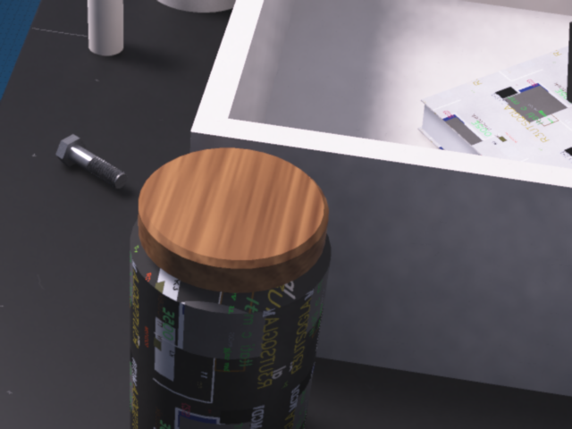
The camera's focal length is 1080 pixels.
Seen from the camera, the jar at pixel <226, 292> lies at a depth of 368mm.
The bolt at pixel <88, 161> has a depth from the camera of 602mm.
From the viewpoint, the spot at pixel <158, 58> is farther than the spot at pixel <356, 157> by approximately 273mm.
